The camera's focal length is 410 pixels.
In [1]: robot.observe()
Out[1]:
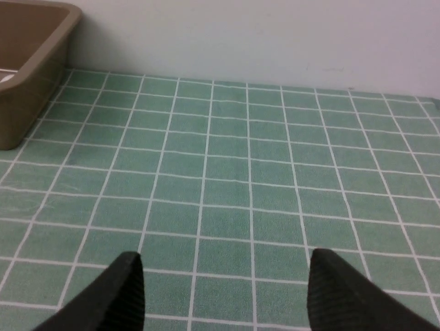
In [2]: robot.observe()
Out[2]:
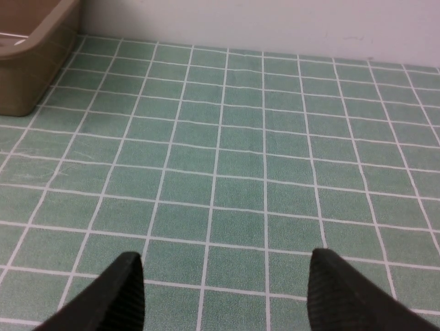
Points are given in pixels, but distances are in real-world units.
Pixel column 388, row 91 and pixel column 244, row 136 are 20.8 cm apart.
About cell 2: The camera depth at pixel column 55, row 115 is 43.0 cm.
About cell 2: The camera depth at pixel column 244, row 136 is 43.1 cm.
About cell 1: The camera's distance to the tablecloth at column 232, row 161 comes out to 44.2 cm.
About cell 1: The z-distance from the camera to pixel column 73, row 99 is 51.4 cm.
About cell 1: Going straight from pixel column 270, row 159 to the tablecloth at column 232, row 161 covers 4.2 cm.
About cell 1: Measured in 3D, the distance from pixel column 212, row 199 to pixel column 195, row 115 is 14.9 cm.
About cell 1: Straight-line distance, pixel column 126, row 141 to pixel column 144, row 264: 17.0 cm.
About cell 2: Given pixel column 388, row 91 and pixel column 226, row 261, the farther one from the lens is pixel column 388, row 91.
